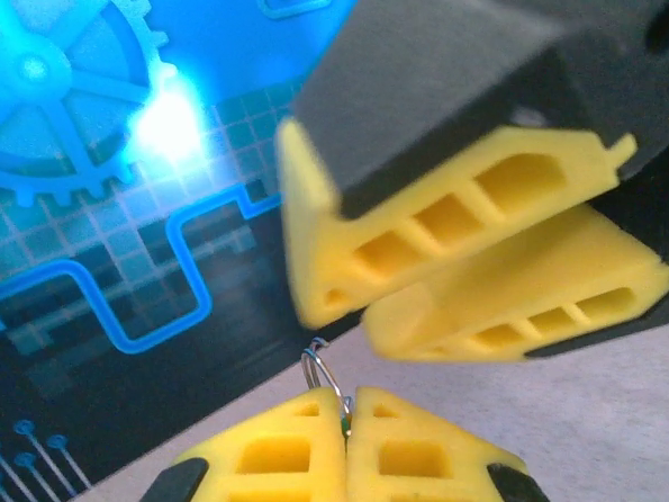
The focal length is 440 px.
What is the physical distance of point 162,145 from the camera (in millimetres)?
544

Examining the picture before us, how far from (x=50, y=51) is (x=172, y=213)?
0.215 meters

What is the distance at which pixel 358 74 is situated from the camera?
0.069 meters

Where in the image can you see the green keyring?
(345,421)

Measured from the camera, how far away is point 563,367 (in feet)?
1.729

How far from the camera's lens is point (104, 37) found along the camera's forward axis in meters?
0.492

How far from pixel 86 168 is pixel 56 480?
0.395 metres

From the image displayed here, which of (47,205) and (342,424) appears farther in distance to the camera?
(47,205)

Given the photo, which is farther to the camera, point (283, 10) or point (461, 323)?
point (283, 10)

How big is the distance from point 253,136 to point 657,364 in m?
0.567

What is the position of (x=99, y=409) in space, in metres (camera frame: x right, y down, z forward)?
(-0.304, 0.204, 0.563)

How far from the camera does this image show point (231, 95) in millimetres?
570

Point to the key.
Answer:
(318, 374)

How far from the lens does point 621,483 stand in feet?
1.274

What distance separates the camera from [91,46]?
1.602 feet

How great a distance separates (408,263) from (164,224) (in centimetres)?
54.3

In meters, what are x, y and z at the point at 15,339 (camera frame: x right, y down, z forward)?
(-0.370, 0.102, 0.505)

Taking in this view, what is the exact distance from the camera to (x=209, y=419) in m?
0.631

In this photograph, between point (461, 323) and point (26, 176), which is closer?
point (461, 323)
